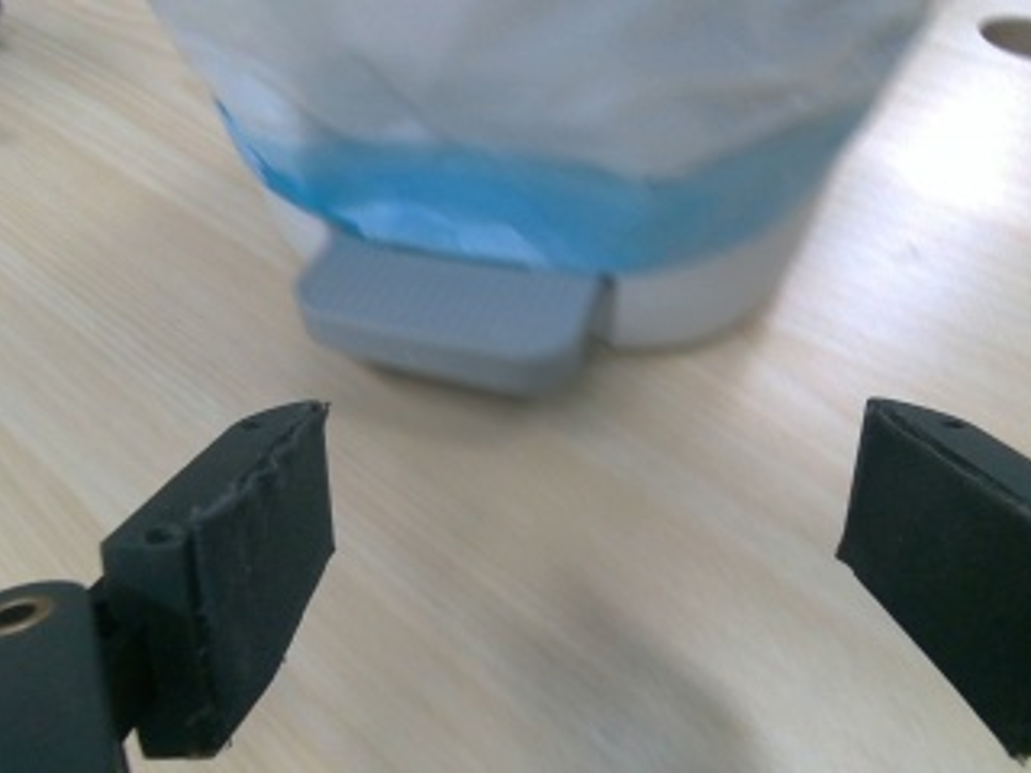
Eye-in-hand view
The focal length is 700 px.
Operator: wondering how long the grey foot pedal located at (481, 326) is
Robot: 6.6 centimeters.
